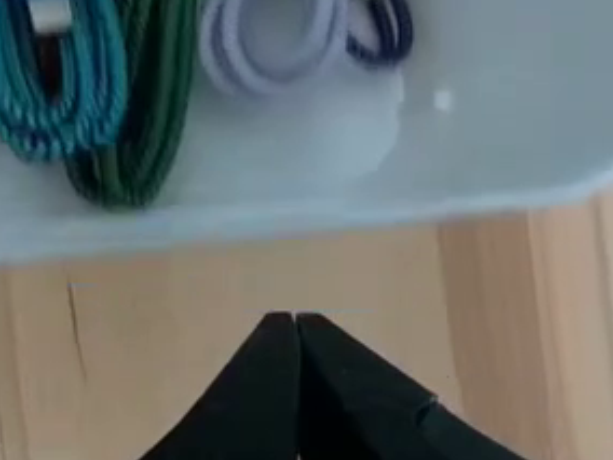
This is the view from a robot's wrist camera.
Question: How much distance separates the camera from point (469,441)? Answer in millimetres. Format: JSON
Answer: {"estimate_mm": 68}

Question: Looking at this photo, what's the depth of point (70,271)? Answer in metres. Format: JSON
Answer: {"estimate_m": 0.163}

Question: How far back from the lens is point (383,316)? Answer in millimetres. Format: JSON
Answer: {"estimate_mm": 189}

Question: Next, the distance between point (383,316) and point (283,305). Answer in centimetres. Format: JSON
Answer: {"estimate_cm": 2.8}

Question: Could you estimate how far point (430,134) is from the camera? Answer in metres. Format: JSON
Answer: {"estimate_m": 0.185}

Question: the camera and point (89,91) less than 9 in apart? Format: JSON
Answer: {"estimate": true}

